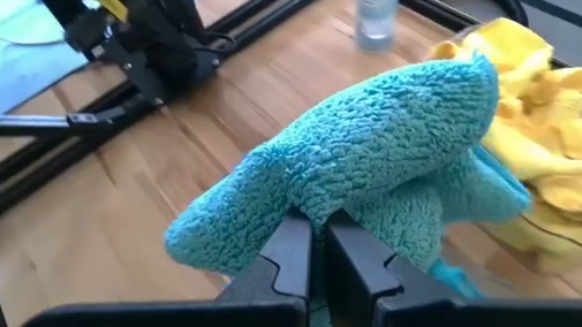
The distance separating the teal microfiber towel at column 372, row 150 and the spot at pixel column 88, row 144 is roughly 54.5 cm.
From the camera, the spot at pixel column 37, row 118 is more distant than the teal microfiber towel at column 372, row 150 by 37.3 cm.
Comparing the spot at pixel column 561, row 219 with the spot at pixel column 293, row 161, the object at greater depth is the spot at pixel column 561, row 219.
